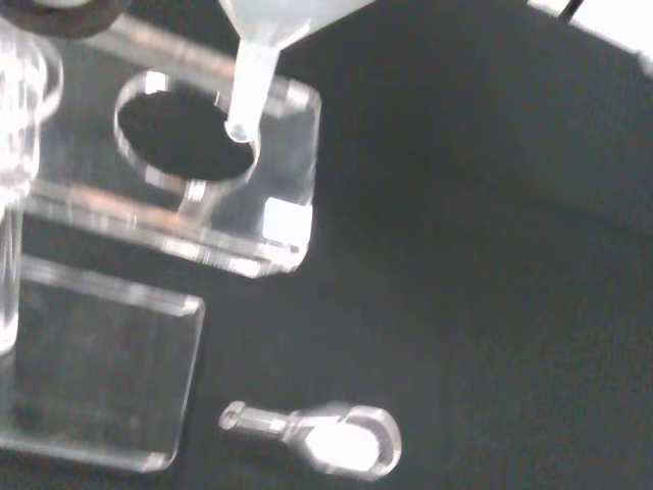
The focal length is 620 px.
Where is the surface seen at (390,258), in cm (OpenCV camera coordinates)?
(4.5, 0.9, 46.1)

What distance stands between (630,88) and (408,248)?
47.2 centimetres

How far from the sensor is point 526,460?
1.373 feet

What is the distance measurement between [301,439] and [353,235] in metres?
0.16

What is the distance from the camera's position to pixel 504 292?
19.43 inches

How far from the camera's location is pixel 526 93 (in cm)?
66.6

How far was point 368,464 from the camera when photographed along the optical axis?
0.36 metres

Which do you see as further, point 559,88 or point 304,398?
point 559,88

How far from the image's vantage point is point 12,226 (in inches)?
13.97

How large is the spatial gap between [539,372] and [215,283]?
24.9cm

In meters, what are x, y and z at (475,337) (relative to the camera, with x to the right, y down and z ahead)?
(0.107, 0.067, 0.456)

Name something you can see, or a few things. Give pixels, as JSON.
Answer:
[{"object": "small clear clip", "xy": [321, 438]}]

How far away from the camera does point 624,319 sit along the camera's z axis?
53.7cm

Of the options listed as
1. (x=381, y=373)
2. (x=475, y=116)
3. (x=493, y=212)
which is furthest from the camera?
(x=475, y=116)

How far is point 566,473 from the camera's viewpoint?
427mm

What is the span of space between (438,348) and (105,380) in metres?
0.22

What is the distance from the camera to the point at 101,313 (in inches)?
13.74

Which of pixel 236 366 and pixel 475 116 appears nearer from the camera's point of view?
pixel 236 366
